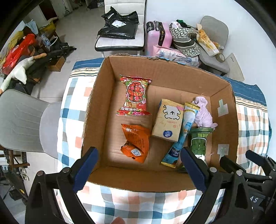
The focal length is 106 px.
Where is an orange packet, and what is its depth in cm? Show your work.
Location: (136, 144)
Endpoints: (125, 143), (149, 144)
Apparent size = sqrt((149 - 125)^2 + (144 - 143)^2) = 24 px
Real size: about 4.9 cm
Distance from the camera = focal length * real size / apparent size = 106 * 4.9 / 24 = 21.6 cm
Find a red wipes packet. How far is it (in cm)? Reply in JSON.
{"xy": [135, 95], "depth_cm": 25.5}
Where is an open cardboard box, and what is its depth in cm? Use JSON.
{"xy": [222, 96], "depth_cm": 23.7}
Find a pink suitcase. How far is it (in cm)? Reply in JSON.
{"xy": [159, 34], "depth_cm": 69.7}
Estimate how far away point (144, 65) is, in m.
0.219
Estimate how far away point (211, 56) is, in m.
0.728
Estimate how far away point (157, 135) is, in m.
0.230
